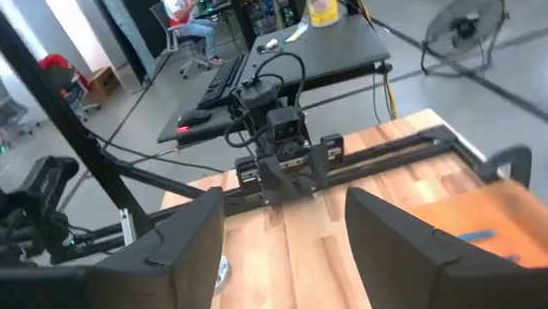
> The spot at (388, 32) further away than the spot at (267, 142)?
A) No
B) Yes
B
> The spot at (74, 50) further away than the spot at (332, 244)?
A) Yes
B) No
A
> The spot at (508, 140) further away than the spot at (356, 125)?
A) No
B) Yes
A
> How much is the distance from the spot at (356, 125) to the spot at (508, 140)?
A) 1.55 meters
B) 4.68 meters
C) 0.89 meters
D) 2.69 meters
C
